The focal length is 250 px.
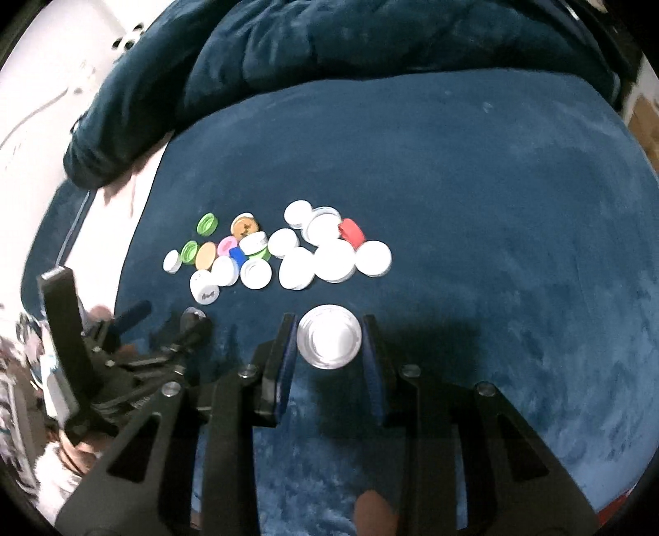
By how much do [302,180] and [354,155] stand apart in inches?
2.81

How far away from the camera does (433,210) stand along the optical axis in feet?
0.751

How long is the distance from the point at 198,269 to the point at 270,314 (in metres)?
0.123

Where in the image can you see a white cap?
[330, 342]

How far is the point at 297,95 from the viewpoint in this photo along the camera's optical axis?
1.281 ft

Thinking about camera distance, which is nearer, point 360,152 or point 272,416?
point 272,416

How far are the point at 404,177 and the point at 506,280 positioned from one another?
0.149m

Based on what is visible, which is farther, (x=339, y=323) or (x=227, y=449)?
(x=339, y=323)

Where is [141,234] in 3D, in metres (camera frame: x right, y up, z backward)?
(-0.354, 0.058, -0.394)

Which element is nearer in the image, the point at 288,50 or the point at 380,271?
the point at 380,271

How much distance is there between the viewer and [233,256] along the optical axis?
0.268 m

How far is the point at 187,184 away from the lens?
0.395 m

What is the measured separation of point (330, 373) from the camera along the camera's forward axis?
7.88 inches

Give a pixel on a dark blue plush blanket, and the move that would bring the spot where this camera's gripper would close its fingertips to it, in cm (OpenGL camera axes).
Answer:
(494,206), offset (16.8, 9.4, -7.9)

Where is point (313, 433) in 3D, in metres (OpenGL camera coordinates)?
(-0.010, -0.144, -0.183)

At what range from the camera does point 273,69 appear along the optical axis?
1.199 ft

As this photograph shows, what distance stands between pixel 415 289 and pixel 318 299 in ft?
0.285

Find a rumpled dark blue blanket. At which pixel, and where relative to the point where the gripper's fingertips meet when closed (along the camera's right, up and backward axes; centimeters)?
(330,50), offset (0.7, 38.5, -17.6)

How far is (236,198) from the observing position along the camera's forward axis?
32.9cm

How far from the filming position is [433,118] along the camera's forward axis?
0.275 m
